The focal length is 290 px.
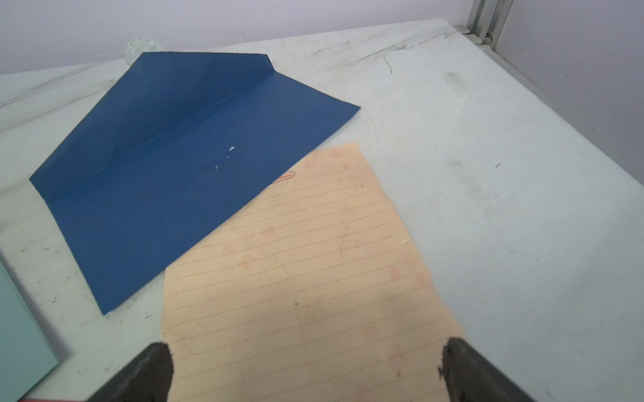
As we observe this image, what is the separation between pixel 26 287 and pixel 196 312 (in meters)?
0.10

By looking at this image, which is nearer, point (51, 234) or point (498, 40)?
point (51, 234)

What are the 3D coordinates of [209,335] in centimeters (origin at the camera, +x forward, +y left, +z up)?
(14.0, 5.6, -6.1)

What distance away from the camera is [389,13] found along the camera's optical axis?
36.9 cm

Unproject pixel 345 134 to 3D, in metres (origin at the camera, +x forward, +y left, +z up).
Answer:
(0.235, -0.018, 0.051)

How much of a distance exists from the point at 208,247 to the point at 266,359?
2.74 inches

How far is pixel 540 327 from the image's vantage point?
0.15 m

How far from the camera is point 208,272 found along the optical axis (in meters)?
0.16

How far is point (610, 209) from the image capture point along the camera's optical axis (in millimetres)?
190

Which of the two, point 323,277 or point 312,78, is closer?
point 323,277

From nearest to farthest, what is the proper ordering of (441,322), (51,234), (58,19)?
(441,322) < (51,234) < (58,19)

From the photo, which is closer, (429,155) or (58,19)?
(429,155)

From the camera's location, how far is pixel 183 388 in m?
0.13

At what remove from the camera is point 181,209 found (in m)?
0.18

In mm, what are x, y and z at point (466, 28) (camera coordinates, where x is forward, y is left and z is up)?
(387, -189, 213)

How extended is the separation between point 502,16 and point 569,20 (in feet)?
0.28

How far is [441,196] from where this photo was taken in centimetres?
19.6

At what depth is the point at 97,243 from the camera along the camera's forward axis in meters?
0.17

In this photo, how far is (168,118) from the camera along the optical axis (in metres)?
0.23

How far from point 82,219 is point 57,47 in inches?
10.73

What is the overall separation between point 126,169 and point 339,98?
0.18 metres

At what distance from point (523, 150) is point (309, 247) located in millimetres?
175

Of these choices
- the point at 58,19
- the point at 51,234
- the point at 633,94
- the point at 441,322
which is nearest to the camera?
the point at 441,322
